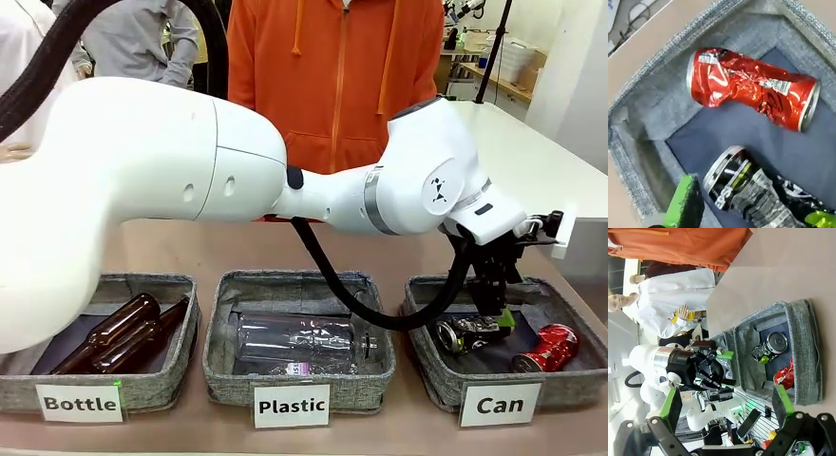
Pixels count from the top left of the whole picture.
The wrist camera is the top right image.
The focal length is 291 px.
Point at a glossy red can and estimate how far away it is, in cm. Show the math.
Pixel: (753, 87)
Opposite edges: (687, 70), (815, 105)
Apparent size = √((815 − 687)² + (105 − 70)²) = 133 px
True size ≈ 12.0 cm
Depth = focal length × true size / apparent size = 291 × 12.0 / 133 = 26.3 cm
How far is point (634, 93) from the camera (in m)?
0.28
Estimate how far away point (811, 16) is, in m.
0.22
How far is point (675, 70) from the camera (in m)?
0.29
